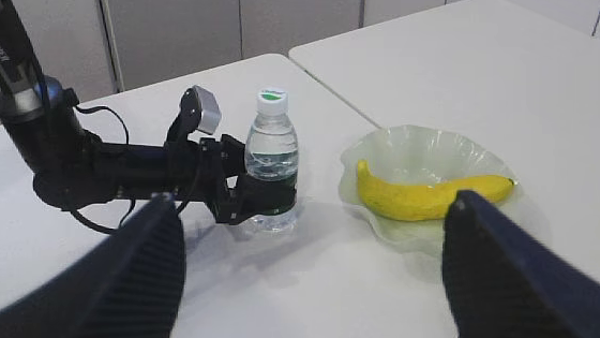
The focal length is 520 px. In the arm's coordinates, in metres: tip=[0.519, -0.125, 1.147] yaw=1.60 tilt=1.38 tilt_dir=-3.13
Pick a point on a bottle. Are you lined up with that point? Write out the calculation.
Bottle: at (272, 149)
Going straight down, the gripper lands: below the image
Error right in the image ≈ -0.015 m
Error up in the image ≈ 0.345 m
Image right, in the arm's axes = (cos(yaw), sin(yaw)) = (cos(1.60), sin(1.60)) = (-0.029, 1.000)
Image up, in the arm's axes = (-sin(yaw), cos(yaw)) = (-1.000, -0.029)
Move = error right × image right + error up × image up = -0.015 × (-0.029, 1.000) + 0.345 × (-1.000, -0.029) = (-0.345, -0.025) m
Target = tip + move = (0.519, -0.125) + (-0.345, -0.025) = (0.174, -0.150) m
Distance to move = √((-0.345)² + (-0.025)²) = 0.346 m
Lined up (within 0.02 m)? 0.346 ≥ 0.02, so no
